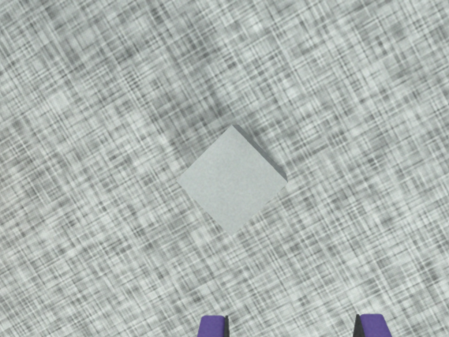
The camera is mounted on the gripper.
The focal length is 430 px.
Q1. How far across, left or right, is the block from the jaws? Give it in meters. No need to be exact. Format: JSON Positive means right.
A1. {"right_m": -0.02}

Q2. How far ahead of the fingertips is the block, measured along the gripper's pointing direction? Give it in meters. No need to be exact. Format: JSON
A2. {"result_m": 0.09}

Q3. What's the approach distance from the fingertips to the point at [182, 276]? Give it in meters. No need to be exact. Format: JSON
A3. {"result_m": 0.10}

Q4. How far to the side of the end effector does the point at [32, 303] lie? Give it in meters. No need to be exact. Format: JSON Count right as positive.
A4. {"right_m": -0.14}

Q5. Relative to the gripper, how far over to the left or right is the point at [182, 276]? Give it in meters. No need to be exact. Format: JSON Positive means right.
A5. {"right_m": -0.05}

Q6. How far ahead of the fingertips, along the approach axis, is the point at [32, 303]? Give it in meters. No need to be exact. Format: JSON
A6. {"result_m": 0.09}

